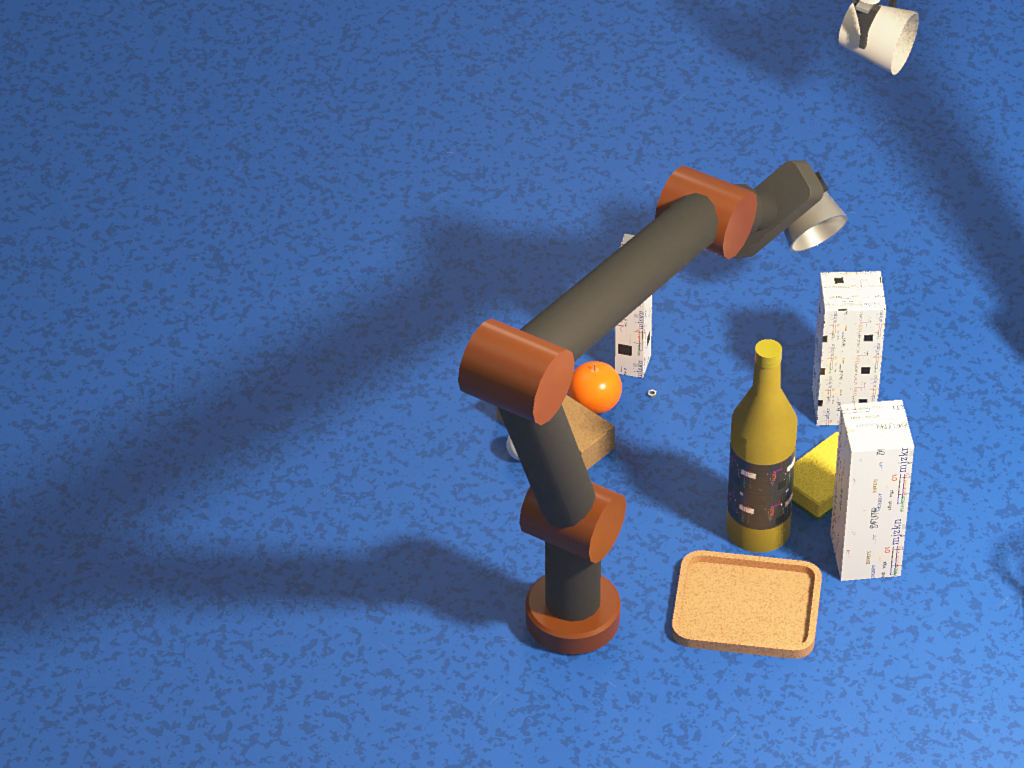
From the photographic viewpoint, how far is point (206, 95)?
4.61 meters

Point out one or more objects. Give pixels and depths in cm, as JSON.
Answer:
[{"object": "box", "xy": [871, 489], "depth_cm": 386.0}, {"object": "bottle", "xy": [762, 459], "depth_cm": 388.9}]

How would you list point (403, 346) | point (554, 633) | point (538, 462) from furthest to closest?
point (403, 346)
point (554, 633)
point (538, 462)

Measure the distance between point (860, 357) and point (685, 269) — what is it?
363mm

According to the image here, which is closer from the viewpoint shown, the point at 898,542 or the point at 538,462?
the point at 538,462

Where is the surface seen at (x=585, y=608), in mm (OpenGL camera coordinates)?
(84, -257, -3872)

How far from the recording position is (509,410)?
3485 mm

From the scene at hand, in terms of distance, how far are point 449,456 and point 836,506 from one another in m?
0.49

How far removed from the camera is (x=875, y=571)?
3.96m

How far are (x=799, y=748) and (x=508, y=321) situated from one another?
76.7 cm

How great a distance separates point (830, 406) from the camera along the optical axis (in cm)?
412.5

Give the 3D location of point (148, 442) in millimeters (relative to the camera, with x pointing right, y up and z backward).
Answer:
(-445, -72, -4143)

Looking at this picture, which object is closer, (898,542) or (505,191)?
(898,542)

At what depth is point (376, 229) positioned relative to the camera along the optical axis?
441.1 centimetres

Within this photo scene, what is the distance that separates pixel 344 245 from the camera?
172.84 inches

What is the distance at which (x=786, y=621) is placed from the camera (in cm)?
392.1

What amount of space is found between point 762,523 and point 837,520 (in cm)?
8.8

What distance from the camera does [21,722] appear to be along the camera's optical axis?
383.2 centimetres
